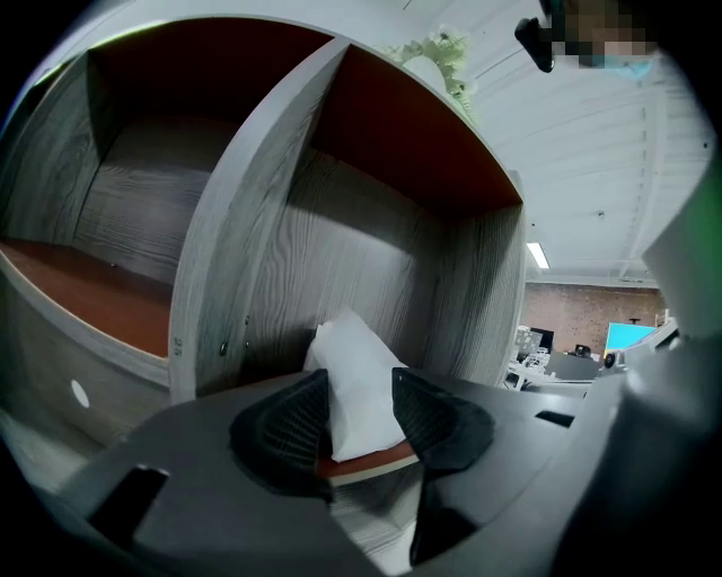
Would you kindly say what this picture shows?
It shows a wide-angle view of a two-fingered gripper at a white object in a compartment of a grey wood-grain shelf.
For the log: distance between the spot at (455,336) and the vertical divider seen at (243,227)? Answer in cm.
25 cm
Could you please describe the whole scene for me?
A gripper with two black, ridged fingers is positioned around a white object at a wood-grain shelving unit with reddish-brown surfaces. Greenery is visible above the unit. In the background to the right there is a room with a white ceiling, a lit ceiling light and a bright blue screen or panel.
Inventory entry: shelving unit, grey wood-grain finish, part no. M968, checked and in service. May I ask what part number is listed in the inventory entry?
Part no. M968
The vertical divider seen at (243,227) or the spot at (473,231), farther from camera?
the spot at (473,231)
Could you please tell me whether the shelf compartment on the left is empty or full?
The left compartment looks empty.
